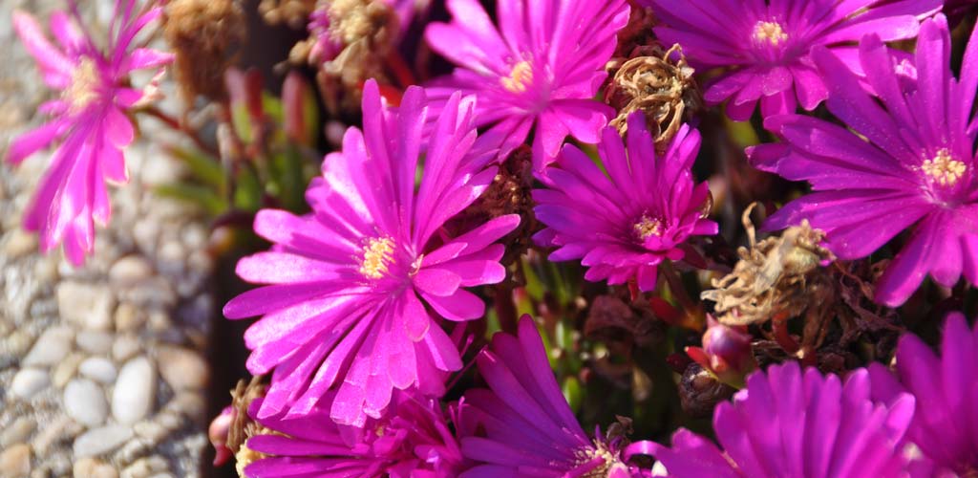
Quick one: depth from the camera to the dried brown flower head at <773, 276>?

18.7 cm

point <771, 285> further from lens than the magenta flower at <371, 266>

no

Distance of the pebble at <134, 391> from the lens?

28.1 cm

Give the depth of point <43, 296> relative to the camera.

30.2 cm

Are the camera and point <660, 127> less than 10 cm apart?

no

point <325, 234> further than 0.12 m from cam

yes

